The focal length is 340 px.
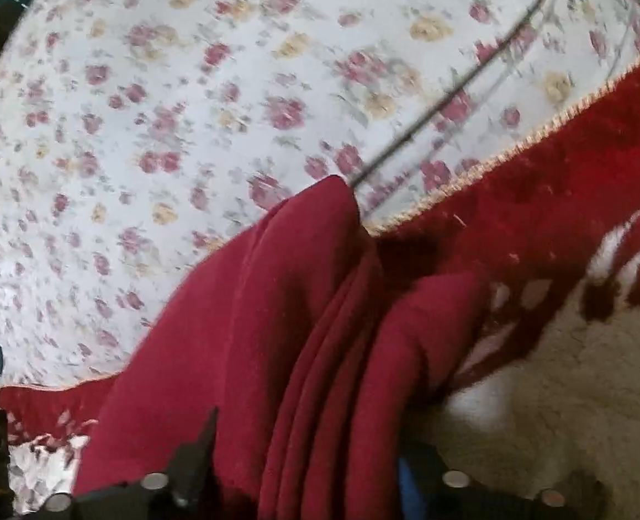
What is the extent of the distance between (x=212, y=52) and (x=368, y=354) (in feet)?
0.93

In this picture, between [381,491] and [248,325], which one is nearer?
[381,491]

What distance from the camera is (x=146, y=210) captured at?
0.948 ft

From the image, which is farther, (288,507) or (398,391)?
(398,391)

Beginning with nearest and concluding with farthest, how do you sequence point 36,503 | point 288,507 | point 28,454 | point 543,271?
point 288,507 → point 543,271 → point 36,503 → point 28,454

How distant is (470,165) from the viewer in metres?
0.21

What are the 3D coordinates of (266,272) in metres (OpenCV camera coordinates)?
(-0.018, 0.004, 0.114)

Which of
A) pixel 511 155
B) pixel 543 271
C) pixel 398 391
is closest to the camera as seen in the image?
pixel 398 391

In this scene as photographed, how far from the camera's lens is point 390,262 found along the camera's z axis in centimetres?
21.5

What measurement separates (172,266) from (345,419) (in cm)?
25.4

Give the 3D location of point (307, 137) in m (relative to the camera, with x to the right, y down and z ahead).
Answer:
(-0.007, -0.087, 0.230)

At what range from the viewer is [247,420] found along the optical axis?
0.289ft

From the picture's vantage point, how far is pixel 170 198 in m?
0.28

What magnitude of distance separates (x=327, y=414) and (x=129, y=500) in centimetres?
6.1

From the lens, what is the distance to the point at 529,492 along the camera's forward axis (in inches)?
3.01

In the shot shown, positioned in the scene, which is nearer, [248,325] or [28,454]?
[248,325]

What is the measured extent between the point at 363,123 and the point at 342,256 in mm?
133

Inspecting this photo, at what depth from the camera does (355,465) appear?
82 millimetres

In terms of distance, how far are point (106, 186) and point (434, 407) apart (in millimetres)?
350

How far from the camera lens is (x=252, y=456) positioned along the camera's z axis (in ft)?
0.27

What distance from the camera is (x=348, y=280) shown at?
0.12 meters

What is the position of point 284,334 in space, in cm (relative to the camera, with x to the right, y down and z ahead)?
(-1.1, 2.3, 10.4)

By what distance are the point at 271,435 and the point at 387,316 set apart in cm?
6.0
